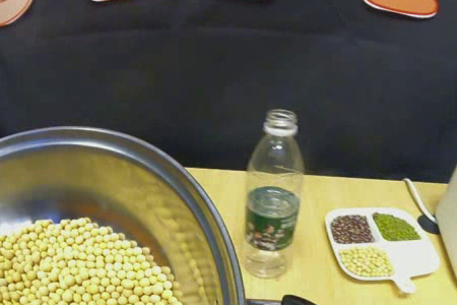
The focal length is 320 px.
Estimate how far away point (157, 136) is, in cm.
71.9
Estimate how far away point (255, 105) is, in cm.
67.6
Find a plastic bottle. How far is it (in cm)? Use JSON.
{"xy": [275, 169], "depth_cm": 33.7}
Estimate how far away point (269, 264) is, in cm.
41.0
